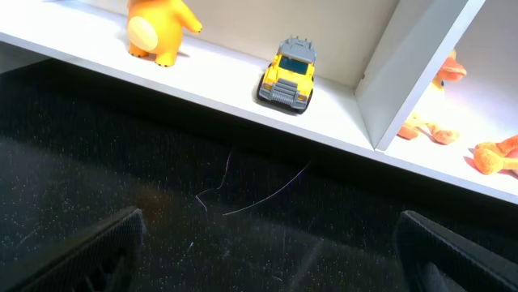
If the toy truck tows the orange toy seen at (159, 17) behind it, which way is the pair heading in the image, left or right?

right

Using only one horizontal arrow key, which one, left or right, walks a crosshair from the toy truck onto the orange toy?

left

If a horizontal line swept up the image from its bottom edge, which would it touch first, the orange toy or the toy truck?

the toy truck

